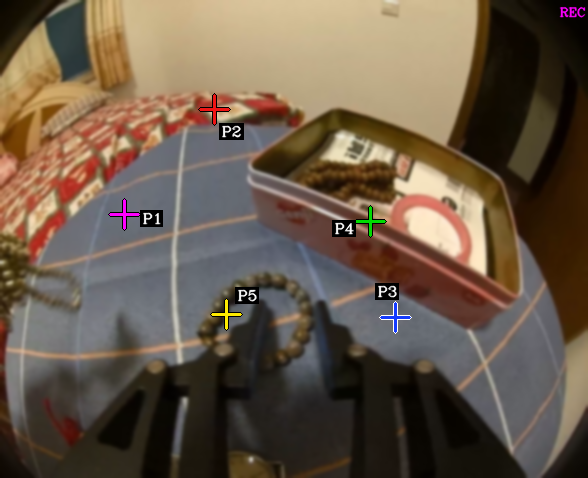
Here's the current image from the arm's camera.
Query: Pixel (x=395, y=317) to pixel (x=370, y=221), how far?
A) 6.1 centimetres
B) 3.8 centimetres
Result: A) 6.1 centimetres
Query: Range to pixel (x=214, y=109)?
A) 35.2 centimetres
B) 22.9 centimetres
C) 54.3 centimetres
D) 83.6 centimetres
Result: A) 35.2 centimetres
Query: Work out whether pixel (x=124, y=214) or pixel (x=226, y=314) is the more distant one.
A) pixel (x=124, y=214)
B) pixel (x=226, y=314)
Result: A) pixel (x=124, y=214)
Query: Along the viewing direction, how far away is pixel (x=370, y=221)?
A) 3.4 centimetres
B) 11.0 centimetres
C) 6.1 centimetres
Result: B) 11.0 centimetres
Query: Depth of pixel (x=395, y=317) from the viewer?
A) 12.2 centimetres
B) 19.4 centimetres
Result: A) 12.2 centimetres
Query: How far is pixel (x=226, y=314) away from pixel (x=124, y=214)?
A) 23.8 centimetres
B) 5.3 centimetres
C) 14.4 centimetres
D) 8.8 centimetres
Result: C) 14.4 centimetres
